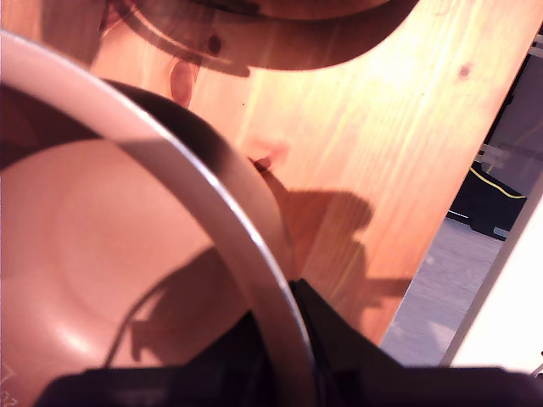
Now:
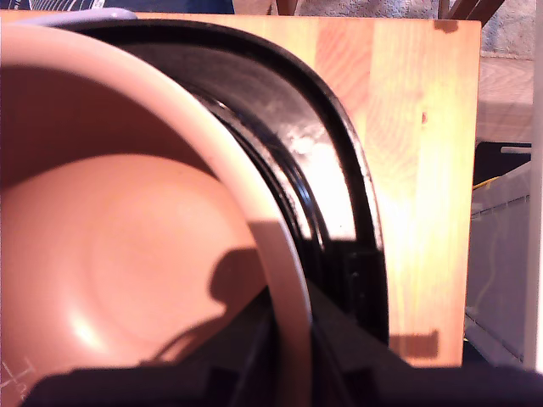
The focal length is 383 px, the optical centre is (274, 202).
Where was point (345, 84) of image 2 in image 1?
out of view
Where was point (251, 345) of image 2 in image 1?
on the gripper
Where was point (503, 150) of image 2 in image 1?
out of view
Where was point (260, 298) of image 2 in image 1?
on the gripper
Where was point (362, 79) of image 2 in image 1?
out of view
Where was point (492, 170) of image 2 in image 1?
out of view
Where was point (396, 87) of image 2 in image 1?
out of view
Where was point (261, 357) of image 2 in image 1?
on the gripper
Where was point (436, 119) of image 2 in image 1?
out of view
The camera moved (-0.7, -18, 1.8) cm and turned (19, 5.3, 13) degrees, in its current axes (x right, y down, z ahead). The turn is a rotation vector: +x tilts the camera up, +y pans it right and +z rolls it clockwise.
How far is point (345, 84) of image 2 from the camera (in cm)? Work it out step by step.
In image 1: out of view, so can't triangulate
Estimated depth ≈ 29.2 cm
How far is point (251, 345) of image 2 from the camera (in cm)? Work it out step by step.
In image 1: it moves with the camera, so can't triangulate
Estimated depth ≈ 8.8 cm
